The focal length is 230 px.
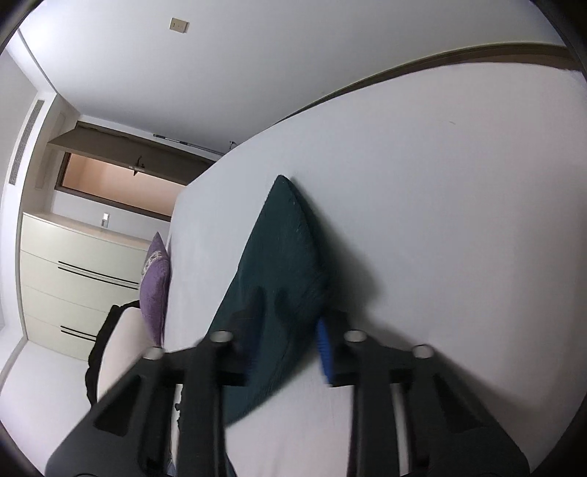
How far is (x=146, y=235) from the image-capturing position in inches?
99.79

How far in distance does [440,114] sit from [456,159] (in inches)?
1.83

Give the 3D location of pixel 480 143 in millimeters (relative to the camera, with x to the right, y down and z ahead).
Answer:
(129, -68, 110)

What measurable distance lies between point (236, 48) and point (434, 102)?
125.0 cm

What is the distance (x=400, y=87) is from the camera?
173 mm

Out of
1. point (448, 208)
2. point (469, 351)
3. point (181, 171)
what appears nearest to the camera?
point (469, 351)

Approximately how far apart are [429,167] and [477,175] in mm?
40

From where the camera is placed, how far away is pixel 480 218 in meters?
0.108

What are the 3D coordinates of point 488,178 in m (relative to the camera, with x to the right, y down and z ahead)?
(0.125, -0.040, 0.105)

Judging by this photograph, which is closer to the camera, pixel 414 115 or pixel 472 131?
pixel 472 131

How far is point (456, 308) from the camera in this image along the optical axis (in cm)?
10.9

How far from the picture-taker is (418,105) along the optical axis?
15.6 cm

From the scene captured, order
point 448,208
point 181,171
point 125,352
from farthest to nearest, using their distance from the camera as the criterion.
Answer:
1. point 181,171
2. point 125,352
3. point 448,208

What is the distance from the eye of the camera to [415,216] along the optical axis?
0.147 metres

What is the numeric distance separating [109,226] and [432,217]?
321.5 cm

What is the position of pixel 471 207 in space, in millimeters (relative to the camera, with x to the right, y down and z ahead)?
(113, -22, 113)

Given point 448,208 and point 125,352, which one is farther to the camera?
point 125,352

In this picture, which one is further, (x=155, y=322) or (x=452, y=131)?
(x=155, y=322)

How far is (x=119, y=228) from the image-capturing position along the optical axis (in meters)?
2.307

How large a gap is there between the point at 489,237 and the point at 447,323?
0.191 feet

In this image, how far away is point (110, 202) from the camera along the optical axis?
2301mm

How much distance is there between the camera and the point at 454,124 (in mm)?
128
